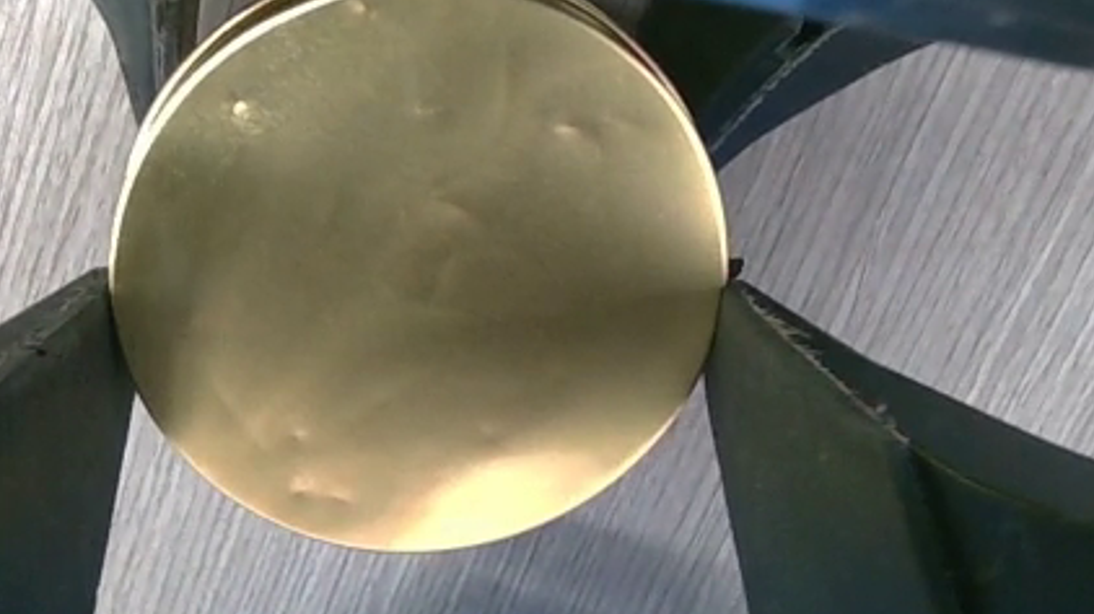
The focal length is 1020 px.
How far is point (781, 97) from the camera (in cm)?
14.5
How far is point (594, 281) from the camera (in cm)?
13.5
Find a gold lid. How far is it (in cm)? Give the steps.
Pixel: (421, 262)
Opposite edges: (112, 253), (724, 253)
Apparent span = 724 - 112 = 612 px
True span: about 8.0 cm
Depth = focal length * true span / apparent span = 1020 * 8.0 / 612 = 13.3 cm
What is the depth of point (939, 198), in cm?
20.4
